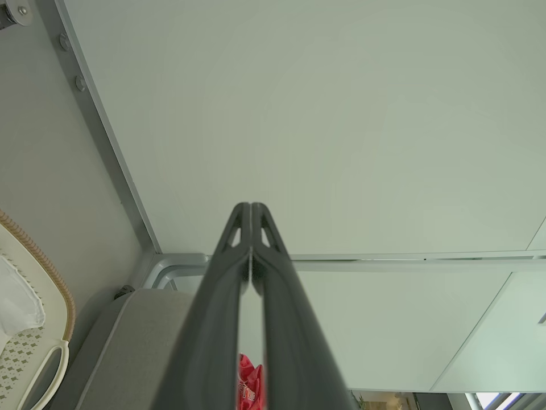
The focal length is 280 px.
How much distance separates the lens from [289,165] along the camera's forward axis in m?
0.72

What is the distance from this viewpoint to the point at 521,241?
0.80 metres

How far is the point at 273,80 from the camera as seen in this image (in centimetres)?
61.1

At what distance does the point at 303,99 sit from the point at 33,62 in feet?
1.95

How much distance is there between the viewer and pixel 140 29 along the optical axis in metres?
0.54

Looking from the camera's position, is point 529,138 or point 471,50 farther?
point 529,138

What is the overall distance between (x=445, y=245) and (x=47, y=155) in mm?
1065

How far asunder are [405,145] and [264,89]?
1.163 feet

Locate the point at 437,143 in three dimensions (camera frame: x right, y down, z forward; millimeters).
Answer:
(380, -142, 676)

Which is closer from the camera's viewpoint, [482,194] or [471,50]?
[471,50]

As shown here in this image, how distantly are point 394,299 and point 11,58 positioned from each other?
1156mm

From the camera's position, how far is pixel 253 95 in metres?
0.63

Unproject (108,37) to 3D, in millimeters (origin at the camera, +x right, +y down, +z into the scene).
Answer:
(-344, -355, 544)

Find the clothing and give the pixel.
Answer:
(249, 386)

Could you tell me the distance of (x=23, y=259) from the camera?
340 mm

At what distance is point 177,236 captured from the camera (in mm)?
833

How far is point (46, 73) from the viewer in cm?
56.1

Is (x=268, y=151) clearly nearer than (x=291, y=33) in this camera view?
No
